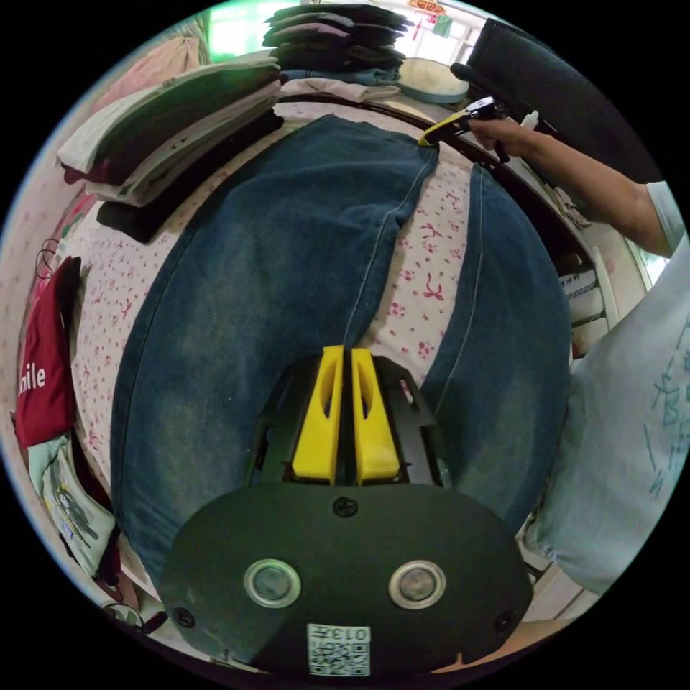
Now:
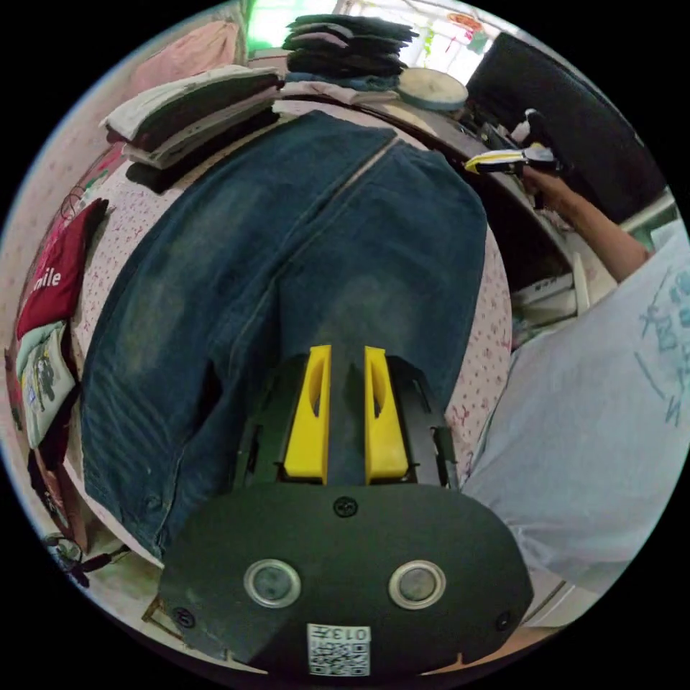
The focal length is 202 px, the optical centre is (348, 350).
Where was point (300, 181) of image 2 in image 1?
[362, 214]
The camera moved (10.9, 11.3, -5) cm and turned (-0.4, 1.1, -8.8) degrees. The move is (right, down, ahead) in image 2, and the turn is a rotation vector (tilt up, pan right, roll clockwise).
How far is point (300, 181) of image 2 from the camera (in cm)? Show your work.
Match in image 1: (362, 214)
Lens distortion: too large to triangulate
Depth by eye ≈ 24.3 cm
